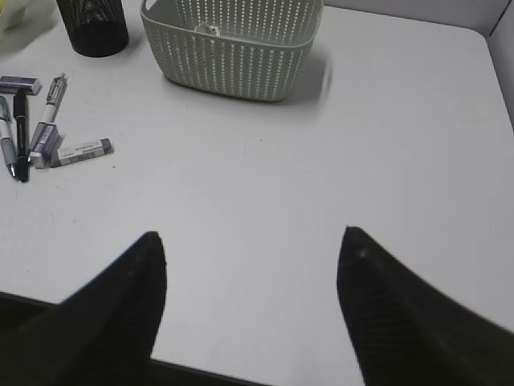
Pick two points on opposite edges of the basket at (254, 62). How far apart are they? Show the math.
Actual span ≈ 18.7 cm
Edge pixels: (152, 50), (309, 50)
Apparent span = 309 − 152 = 157 px
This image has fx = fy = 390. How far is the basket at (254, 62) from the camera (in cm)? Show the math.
Distance from the camera = focal length × actual span / apparent span = 390 × 18.7 / 157 = 46.5 cm
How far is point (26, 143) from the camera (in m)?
0.437
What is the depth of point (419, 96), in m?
0.533
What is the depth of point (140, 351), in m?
0.097
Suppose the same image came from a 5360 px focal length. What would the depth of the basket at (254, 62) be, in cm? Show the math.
Distance from the camera = focal length × actual span / apparent span = 5360 × 18.7 / 157 = 638.4 cm
